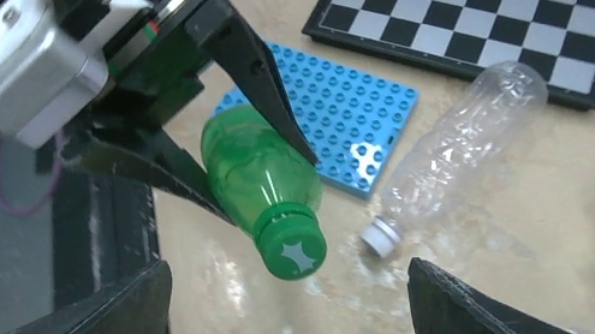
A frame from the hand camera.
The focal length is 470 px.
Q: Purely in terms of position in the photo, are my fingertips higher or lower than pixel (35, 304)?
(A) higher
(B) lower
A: A
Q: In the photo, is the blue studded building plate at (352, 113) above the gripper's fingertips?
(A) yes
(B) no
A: A
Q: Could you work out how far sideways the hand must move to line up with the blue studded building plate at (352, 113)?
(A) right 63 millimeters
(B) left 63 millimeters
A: A
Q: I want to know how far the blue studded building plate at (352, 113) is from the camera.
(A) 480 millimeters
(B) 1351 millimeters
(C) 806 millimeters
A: A
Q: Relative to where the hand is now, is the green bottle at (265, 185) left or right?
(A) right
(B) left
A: B
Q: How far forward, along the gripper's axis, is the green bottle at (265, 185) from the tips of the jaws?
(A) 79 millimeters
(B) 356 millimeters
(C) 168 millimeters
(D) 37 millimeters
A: A
